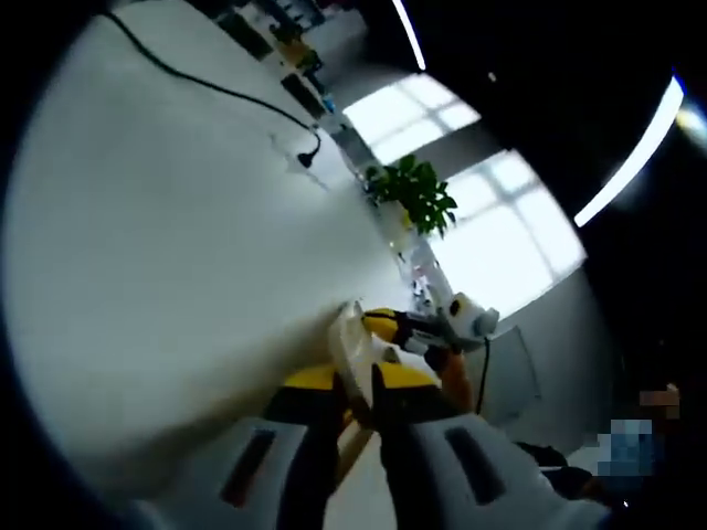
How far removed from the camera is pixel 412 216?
993 millimetres

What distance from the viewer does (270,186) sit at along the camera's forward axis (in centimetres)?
26.5

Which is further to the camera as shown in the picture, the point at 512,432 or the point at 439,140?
the point at 439,140

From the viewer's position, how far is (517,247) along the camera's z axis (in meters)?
2.12

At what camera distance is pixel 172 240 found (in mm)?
110

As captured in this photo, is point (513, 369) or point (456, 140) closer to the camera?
point (513, 369)

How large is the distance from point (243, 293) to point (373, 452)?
0.19 meters

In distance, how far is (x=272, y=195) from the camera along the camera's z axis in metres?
0.26

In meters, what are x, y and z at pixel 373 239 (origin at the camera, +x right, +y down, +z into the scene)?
(0.041, -0.070, 0.694)

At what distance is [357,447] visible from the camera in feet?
0.52

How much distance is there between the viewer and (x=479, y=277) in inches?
89.25

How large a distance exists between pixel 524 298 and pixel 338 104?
4093 mm

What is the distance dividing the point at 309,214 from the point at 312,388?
0.941 ft

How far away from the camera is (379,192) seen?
1.01m

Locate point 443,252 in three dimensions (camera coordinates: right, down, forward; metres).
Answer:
(0.929, -0.112, 2.472)

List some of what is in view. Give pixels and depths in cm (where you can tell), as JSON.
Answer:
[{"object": "green plant", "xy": [415, 193], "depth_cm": 96.7}, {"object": "black cable", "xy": [210, 83]}, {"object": "cream case lid", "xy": [349, 351]}, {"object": "white table", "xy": [166, 254], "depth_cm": 10.2}]

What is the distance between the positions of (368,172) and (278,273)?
0.87 m

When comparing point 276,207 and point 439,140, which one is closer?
point 276,207
